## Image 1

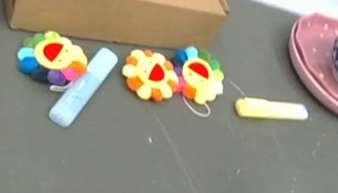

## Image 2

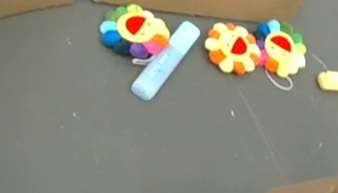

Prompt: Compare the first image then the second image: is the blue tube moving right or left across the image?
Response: Right

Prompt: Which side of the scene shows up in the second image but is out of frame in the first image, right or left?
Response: Left

